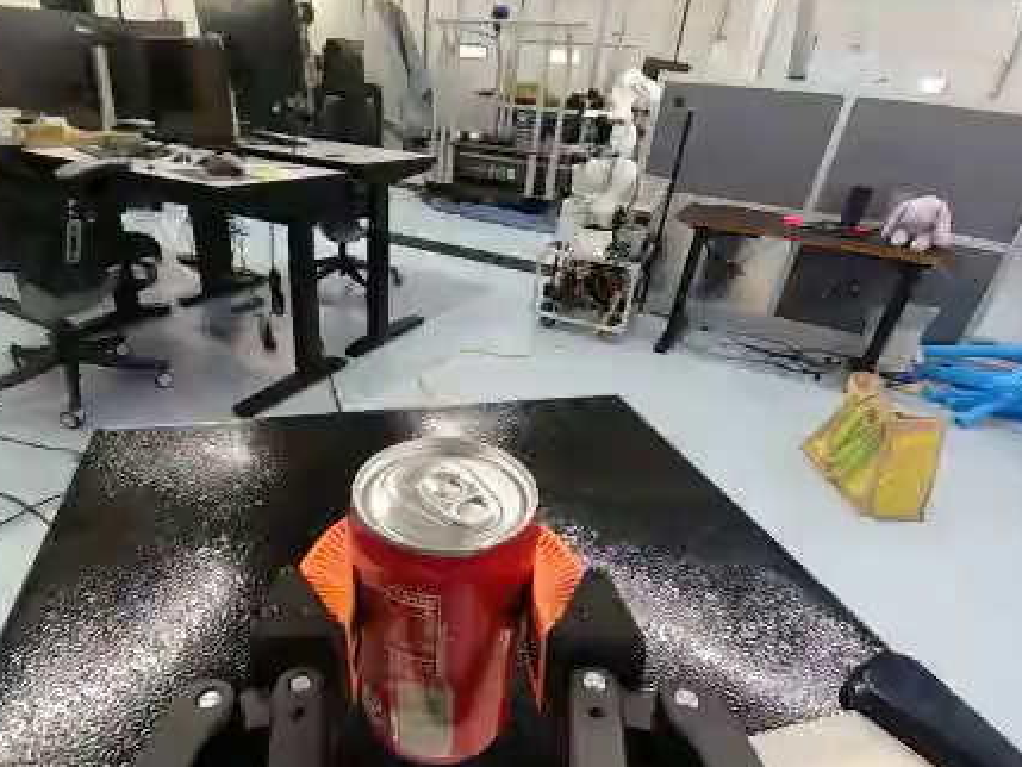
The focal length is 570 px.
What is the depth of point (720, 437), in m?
2.180
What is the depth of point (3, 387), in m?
1.930
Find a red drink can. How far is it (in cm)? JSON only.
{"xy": [446, 508], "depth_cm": 16.2}
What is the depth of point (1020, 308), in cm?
259.3
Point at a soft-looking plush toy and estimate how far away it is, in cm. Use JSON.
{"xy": [923, 217], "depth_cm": 225.9}
